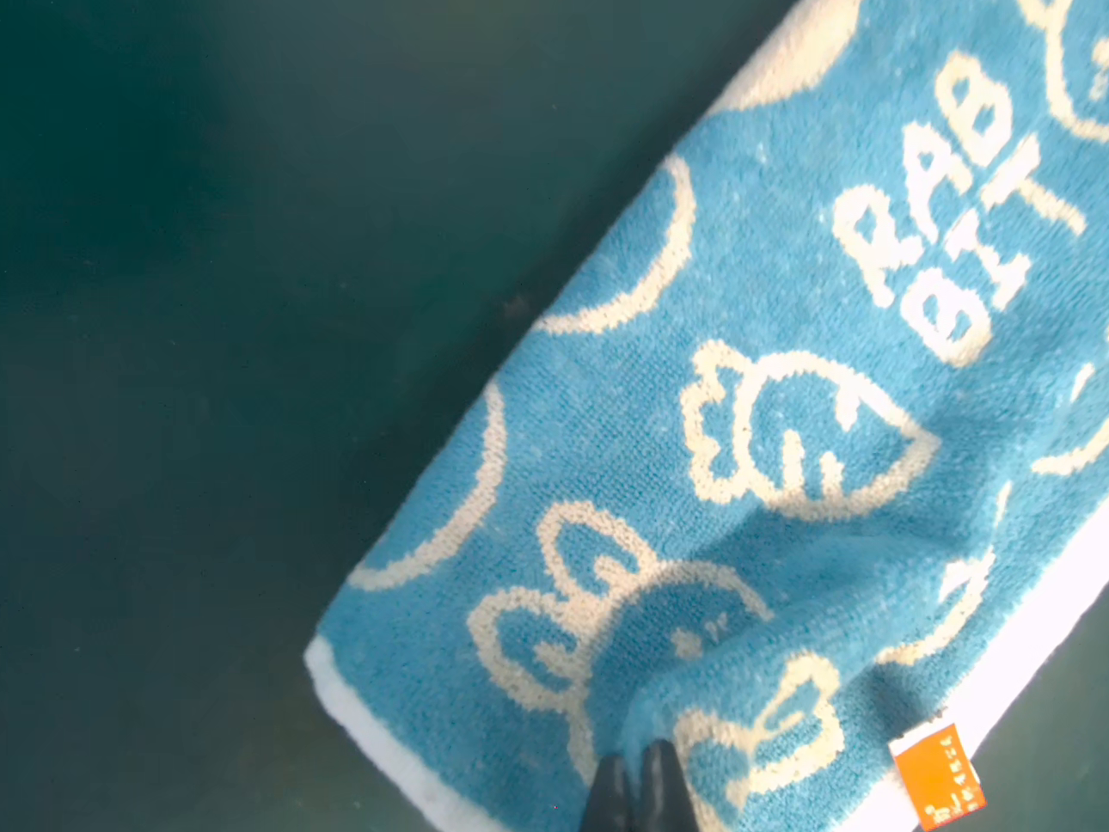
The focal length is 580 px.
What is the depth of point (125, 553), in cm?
13.5
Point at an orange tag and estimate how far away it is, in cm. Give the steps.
Pixel: (941, 780)
Endpoints: (919, 728), (956, 818)
Apparent size = √((956 − 919)² + (818 − 728)²) = 97 px
Real size ≈ 2.1 cm
Distance from the camera = focal length × real size ÷ apparent size = 580 × 2.1 ÷ 97 = 12.6 cm
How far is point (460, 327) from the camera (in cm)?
14.0
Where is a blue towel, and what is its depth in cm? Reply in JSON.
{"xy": [798, 482], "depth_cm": 13.7}
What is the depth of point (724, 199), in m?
0.134
